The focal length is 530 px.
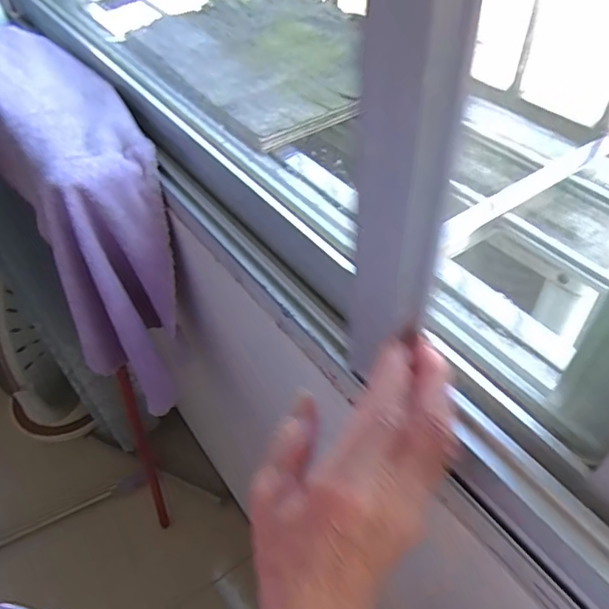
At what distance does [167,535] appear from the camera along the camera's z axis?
131.0cm

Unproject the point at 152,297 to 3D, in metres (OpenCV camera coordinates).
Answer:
(-0.156, -0.007, 0.537)

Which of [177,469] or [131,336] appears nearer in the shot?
[131,336]

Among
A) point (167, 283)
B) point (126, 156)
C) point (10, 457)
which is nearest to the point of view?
point (126, 156)

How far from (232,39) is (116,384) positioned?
77.4 cm

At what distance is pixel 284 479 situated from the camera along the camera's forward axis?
0.244m

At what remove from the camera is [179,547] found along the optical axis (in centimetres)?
130.1

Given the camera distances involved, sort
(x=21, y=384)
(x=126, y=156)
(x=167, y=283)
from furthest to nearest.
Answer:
(x=21, y=384), (x=167, y=283), (x=126, y=156)

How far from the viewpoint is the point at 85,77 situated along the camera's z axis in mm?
574

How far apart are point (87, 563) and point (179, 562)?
0.725ft

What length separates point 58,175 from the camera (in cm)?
46.0

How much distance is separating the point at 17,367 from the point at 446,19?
1.259 m

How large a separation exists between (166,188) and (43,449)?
5.938 feet

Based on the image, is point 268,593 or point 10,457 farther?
point 10,457

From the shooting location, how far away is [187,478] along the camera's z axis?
1.358 m

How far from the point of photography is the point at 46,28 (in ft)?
2.492

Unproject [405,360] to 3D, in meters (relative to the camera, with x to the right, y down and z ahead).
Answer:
(0.048, 0.027, 0.253)

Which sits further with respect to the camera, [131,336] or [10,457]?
[10,457]

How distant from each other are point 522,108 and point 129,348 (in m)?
0.508

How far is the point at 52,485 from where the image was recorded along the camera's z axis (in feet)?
6.442

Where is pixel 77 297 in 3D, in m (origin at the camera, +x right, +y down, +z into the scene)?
(-0.245, -0.007, 0.566)

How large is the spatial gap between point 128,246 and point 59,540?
110.3cm

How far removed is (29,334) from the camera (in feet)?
3.941
